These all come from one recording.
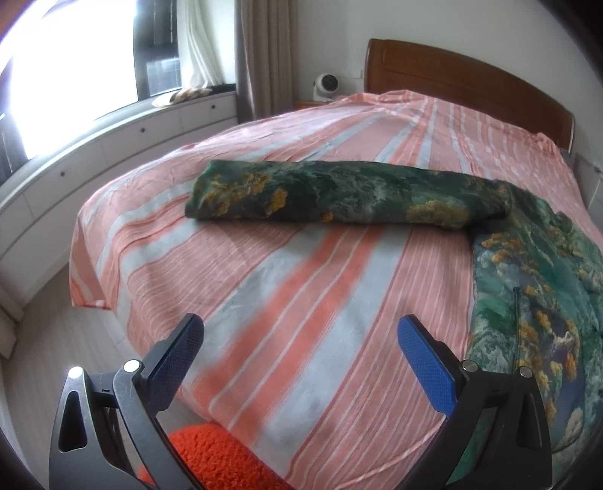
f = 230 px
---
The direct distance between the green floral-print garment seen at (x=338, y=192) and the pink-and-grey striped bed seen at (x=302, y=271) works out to 3.8 inches.
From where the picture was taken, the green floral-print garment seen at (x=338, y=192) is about 9.3 inches away.
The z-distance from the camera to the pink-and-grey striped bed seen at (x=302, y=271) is 7.7 inches.
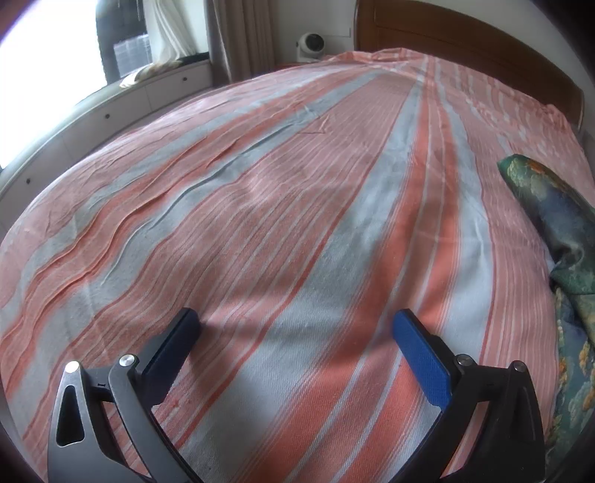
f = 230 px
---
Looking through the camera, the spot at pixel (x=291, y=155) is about 6.6 inches away.
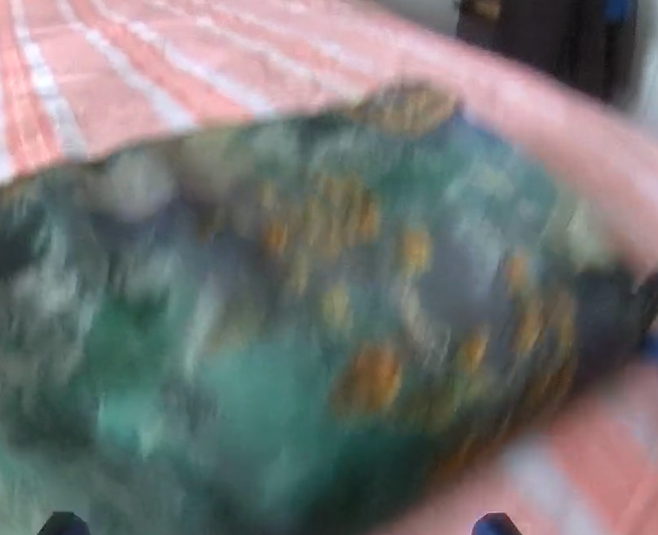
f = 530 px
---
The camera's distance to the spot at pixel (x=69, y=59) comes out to 28.9 inches.
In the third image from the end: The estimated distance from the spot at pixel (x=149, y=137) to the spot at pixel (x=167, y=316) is 57.3 inches.
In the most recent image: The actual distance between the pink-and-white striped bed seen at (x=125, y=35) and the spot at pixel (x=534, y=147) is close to 27.0 inches.
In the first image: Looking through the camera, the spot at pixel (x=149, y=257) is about 7.4 inches away.
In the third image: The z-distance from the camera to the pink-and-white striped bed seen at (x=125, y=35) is 32.4 inches.
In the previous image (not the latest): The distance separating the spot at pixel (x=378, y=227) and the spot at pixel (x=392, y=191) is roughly 1.5 inches.
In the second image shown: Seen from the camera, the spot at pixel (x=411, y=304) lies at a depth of 3.7 inches.
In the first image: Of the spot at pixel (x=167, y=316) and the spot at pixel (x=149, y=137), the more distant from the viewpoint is the spot at pixel (x=149, y=137).
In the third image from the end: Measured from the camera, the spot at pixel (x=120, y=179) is 11.0 inches away.
